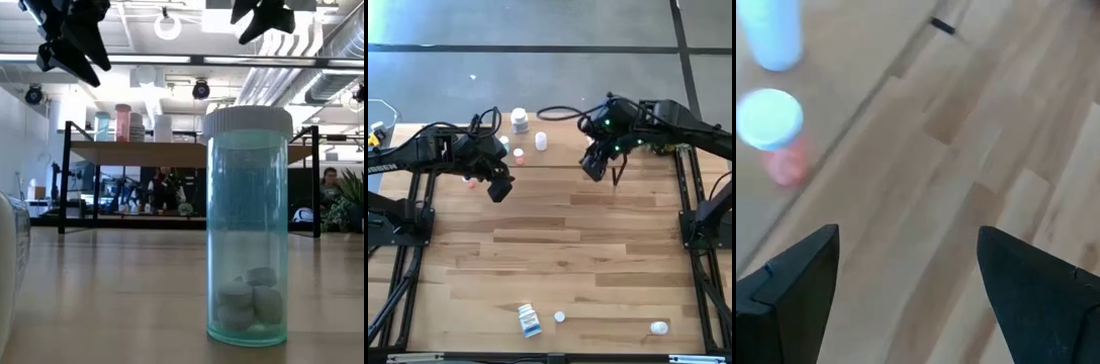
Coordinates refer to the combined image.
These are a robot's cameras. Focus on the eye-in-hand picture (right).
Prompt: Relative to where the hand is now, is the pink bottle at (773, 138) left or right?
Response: Left.

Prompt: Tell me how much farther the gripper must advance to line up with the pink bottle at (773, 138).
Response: Roughly 3.6 centimeters.

